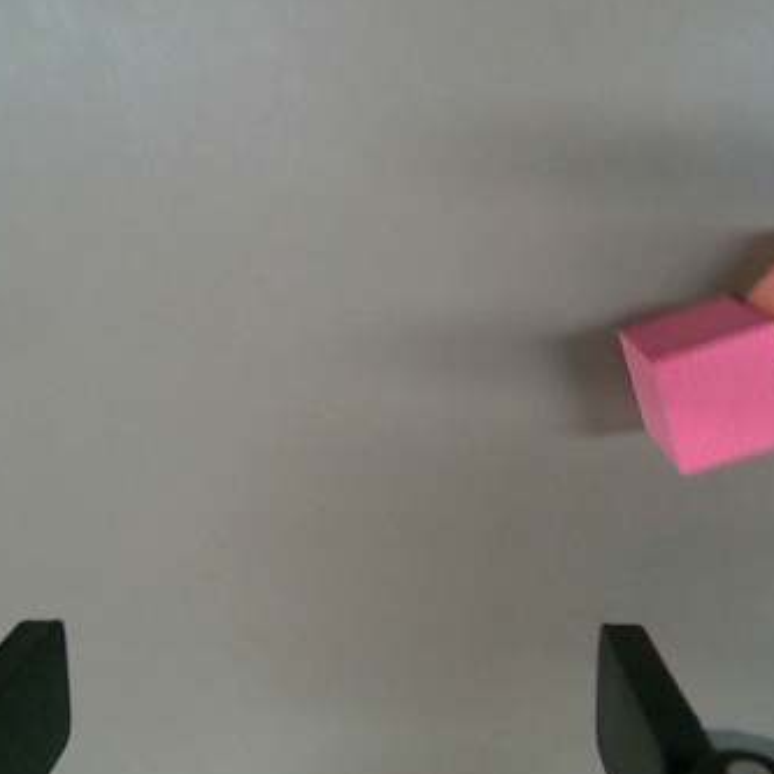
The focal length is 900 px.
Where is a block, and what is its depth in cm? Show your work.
Pixel: (710, 373)
Opposite edges: (690, 307), (736, 458)
Span in pixels = √((736 - 690)² + (458 - 307)²) = 158 px
Actual span ≈ 8.0 cm
Distance = focal length · actual span / span in pixels = 900 · 8.0 / 158 = 45.6 cm
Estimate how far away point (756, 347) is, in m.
0.417
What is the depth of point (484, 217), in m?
0.462
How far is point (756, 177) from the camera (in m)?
0.458
